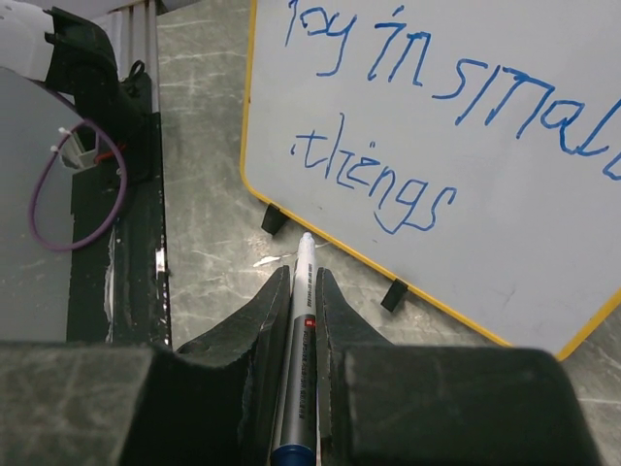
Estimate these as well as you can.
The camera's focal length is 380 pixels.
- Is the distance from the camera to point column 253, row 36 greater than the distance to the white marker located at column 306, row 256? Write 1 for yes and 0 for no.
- 1
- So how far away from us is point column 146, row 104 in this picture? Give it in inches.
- 21.5 inches.
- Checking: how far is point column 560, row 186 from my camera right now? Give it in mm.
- 269 millimetres.
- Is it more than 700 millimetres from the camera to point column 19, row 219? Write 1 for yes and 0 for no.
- 0
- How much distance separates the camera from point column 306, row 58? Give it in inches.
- 12.8 inches.
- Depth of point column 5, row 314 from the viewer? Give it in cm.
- 44.1 centimetres.
